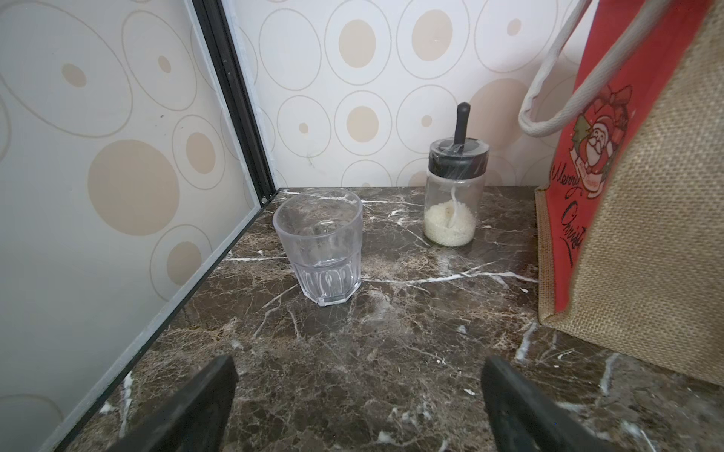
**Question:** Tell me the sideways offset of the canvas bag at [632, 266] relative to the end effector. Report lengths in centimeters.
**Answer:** Right by 18.2 centimeters

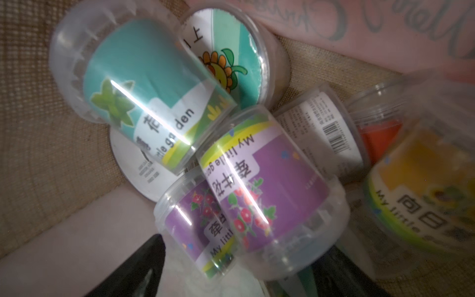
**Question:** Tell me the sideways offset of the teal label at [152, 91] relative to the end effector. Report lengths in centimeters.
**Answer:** Left by 4.0 centimeters

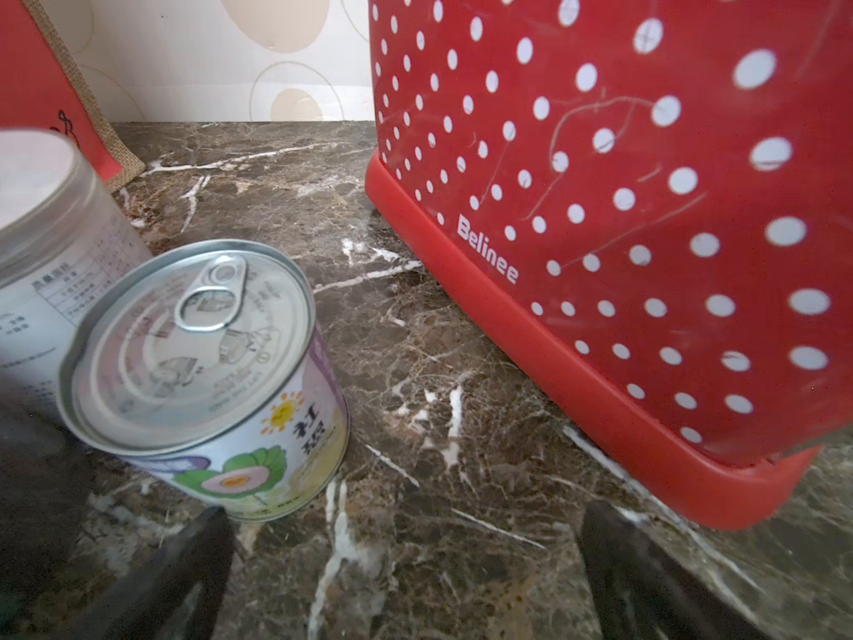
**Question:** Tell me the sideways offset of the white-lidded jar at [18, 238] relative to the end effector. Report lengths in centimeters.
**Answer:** Left by 12.7 centimeters

